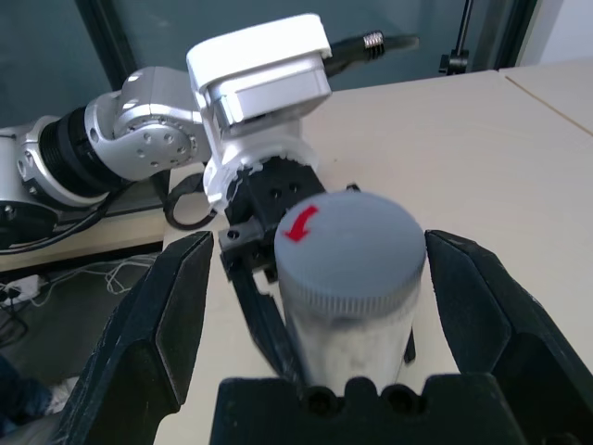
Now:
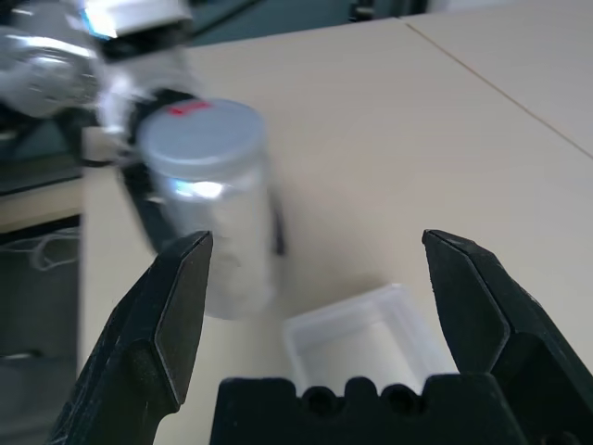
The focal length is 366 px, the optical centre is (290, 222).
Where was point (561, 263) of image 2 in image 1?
out of view
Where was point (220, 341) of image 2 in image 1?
hidden
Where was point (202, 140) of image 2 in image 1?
[320, 237]
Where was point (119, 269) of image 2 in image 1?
hidden
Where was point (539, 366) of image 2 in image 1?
on the gripper
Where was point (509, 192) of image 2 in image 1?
out of view
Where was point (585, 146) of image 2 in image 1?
out of view
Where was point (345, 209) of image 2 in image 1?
hidden
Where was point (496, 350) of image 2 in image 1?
on the gripper
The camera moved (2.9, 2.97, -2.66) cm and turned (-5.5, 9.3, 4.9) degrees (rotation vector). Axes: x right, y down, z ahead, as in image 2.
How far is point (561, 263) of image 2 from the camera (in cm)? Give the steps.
In image 1: out of view, so can't triangulate
Estimated depth: about 35.4 cm
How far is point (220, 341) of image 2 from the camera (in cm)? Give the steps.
In image 1: hidden, so can't triangulate
Estimated depth: about 31.0 cm
